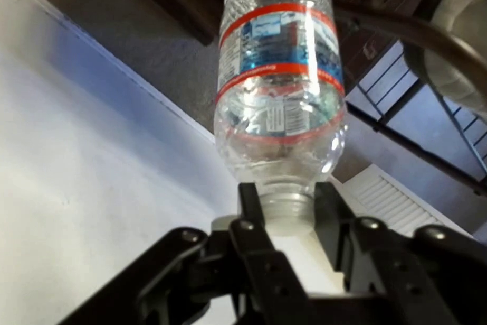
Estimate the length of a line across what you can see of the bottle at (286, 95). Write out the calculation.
Real size ~ 6.0 cm
Endpoints: (217, 95), (344, 95)
Apparent size = 344 - 217 = 127 px
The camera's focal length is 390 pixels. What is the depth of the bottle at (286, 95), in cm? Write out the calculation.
Depth = focal length * real size / apparent size = 390 * 6.0 / 127 = 18.4 cm
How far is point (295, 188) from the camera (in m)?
0.167
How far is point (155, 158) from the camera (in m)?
0.749
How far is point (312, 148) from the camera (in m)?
0.169
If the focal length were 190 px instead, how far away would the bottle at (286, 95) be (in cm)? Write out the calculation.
Depth = focal length * real size / apparent size = 190 * 6.0 / 127 = 9.0 cm
